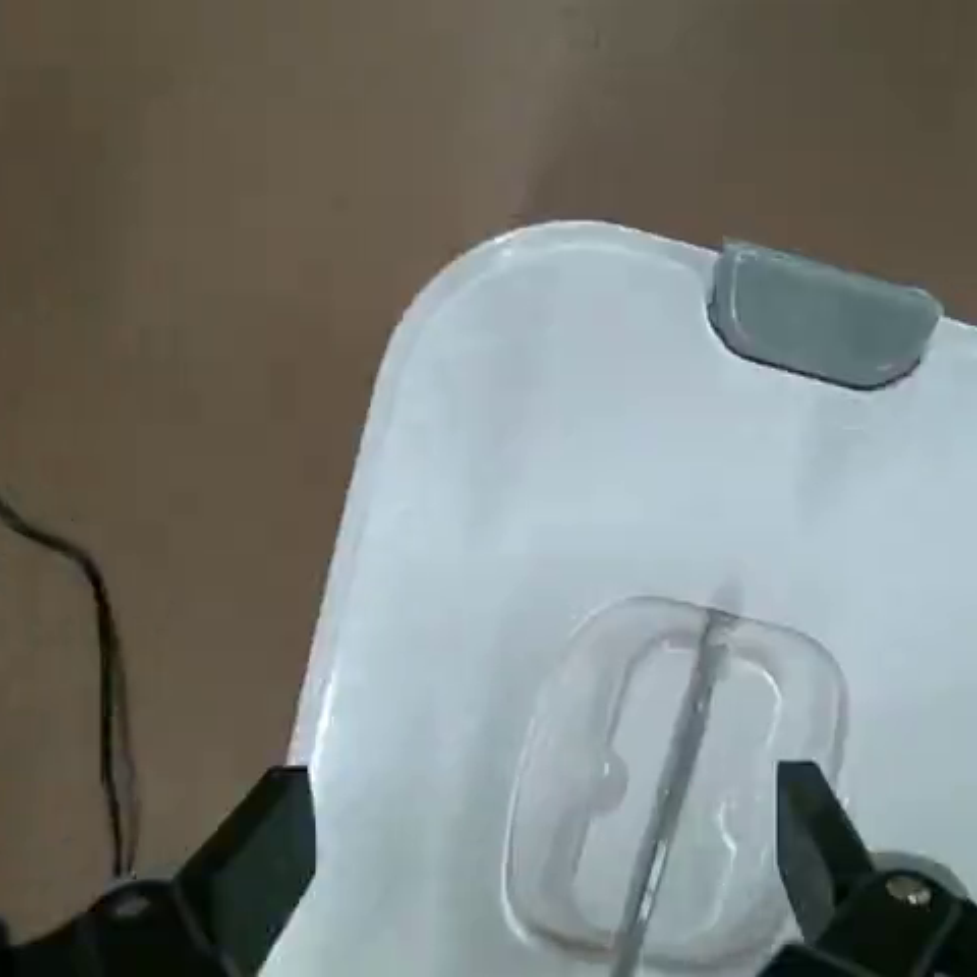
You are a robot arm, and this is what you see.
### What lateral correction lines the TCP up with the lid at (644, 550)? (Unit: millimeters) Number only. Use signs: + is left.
-23

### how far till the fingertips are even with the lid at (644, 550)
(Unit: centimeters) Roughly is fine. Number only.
9

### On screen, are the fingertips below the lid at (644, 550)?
yes

